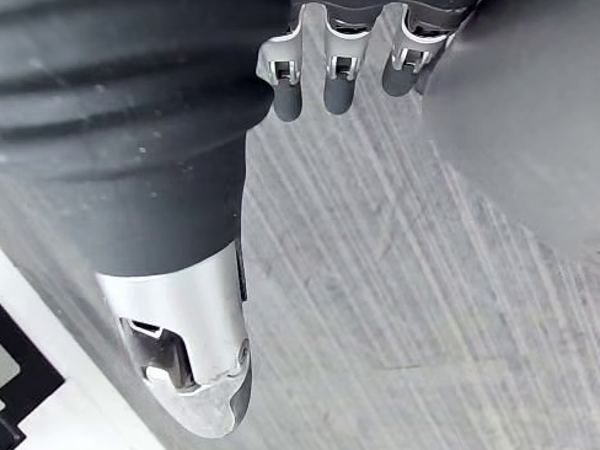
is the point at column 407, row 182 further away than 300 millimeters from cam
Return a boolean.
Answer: True
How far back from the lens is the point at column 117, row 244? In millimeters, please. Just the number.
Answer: 61
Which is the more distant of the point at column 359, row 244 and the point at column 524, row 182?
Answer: point at column 359, row 244
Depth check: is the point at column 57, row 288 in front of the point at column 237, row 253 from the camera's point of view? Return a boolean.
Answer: False
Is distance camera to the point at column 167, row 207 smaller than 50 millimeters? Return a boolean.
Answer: False
